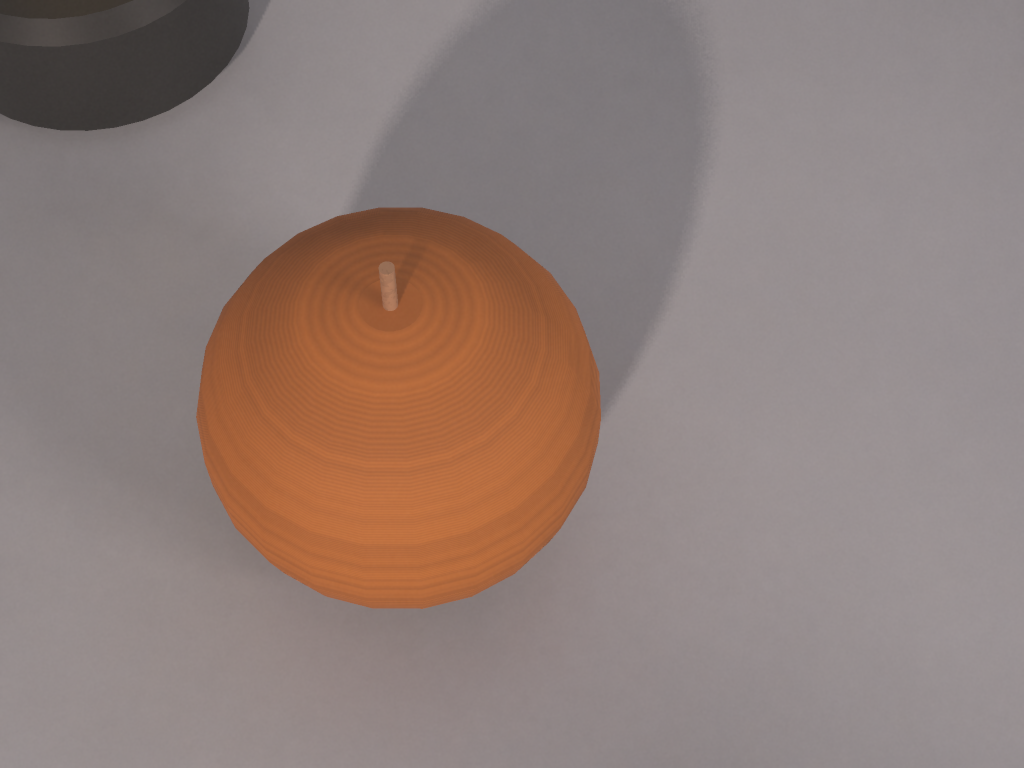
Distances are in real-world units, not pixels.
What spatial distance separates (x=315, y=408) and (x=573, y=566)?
7.5 centimetres

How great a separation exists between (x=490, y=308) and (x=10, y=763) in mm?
121

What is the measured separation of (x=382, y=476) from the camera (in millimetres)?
237

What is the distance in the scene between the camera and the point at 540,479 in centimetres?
24.7

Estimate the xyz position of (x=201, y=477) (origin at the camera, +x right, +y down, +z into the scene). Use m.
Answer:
(-0.062, 0.019, 0.300)

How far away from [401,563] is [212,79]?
0.152 metres

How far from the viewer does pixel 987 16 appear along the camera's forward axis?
36.7cm

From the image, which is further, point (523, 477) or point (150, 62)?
point (150, 62)

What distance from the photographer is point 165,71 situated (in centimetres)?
33.4

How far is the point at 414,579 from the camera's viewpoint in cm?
24.8

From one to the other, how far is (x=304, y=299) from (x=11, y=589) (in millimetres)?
92

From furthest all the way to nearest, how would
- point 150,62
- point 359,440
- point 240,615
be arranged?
point 150,62 > point 240,615 > point 359,440

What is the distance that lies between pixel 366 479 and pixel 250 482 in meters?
0.022

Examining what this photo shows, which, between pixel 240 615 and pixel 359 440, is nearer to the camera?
pixel 359 440

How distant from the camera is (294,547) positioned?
0.248 meters

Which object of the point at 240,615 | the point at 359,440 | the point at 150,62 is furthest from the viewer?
the point at 150,62

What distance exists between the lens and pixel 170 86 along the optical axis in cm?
33.8

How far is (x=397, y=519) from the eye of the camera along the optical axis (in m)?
0.239

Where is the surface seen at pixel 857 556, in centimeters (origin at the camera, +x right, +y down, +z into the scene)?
(6.7, 3.4, 29.2)

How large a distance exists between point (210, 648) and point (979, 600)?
14.6cm

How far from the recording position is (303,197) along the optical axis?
0.336 meters

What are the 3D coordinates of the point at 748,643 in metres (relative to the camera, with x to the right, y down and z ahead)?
(0.045, 0.049, 0.283)

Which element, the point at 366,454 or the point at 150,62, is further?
the point at 150,62
